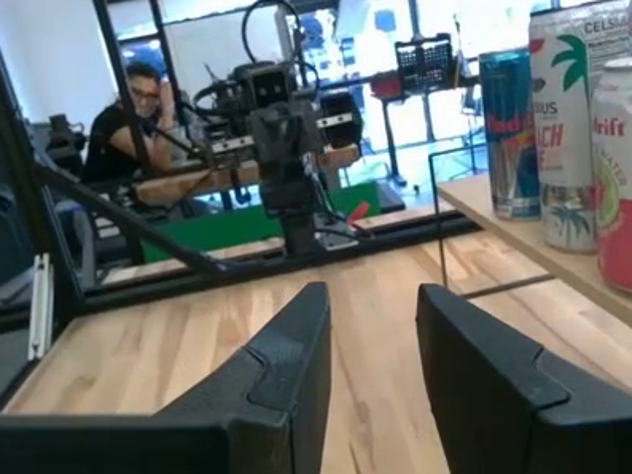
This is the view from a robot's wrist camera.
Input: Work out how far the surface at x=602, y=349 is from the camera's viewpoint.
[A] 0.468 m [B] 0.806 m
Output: A
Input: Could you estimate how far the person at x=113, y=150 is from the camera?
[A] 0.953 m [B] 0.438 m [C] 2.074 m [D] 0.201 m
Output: C
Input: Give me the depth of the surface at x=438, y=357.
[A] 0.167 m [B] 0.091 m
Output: B
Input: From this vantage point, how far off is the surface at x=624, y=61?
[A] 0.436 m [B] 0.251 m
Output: B
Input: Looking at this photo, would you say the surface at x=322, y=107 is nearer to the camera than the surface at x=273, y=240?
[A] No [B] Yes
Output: B
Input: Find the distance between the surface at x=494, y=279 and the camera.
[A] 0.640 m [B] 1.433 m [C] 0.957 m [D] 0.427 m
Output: A
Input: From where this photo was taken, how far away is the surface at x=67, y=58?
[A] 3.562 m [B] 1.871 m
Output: A
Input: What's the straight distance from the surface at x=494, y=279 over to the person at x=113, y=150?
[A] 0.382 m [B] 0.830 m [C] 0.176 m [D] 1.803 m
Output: D
